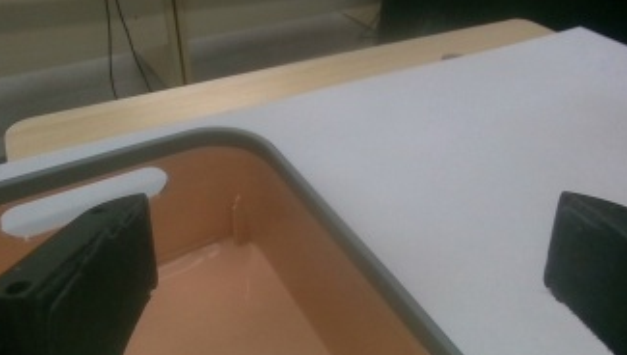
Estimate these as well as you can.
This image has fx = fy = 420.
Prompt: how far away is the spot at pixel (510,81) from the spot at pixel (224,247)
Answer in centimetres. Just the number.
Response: 41.3

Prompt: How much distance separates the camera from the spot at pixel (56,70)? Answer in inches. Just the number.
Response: 49.4

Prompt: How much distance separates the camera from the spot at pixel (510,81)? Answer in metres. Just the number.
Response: 0.515

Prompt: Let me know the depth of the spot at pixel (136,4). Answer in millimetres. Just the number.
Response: 1305

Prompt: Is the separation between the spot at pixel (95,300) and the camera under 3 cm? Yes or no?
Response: no

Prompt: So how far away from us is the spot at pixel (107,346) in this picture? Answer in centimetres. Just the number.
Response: 7.1

